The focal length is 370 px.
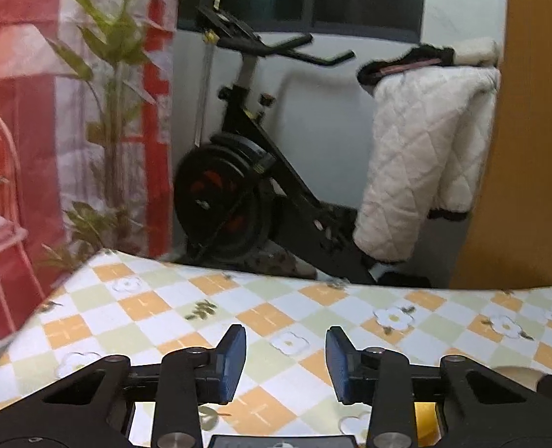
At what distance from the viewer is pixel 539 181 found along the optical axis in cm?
56.6

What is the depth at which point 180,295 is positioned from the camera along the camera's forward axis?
0.478 meters

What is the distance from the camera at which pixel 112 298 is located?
0.452 meters

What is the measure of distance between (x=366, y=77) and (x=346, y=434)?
97.7 centimetres

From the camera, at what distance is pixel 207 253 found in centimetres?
144.8

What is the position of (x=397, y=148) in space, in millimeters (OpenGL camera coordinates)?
(286, 182, -824)

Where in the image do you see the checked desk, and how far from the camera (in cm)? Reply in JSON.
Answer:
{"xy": [175, 308], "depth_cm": 44.9}

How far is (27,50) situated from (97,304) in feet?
1.957

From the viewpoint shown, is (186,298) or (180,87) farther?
(180,87)

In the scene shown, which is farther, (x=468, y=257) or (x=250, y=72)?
(x=250, y=72)

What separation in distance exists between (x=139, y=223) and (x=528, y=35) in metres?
1.089

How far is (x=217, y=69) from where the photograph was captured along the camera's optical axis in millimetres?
1522

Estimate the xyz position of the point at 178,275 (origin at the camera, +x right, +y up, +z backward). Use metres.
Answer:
(-0.143, -0.074, -0.525)

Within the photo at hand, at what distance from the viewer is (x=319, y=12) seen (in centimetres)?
135.8

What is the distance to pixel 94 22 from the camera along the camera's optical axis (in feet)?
2.363

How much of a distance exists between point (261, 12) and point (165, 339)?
1567 mm

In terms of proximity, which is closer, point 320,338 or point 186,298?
point 320,338

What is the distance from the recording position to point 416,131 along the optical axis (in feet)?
2.571
